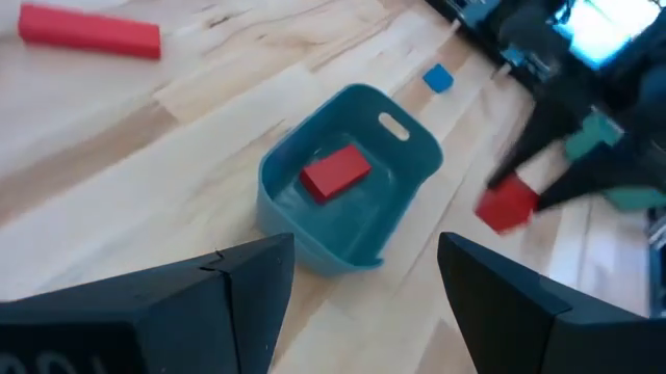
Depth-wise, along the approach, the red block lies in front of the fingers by 18.2 centimeters.
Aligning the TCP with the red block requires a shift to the left.
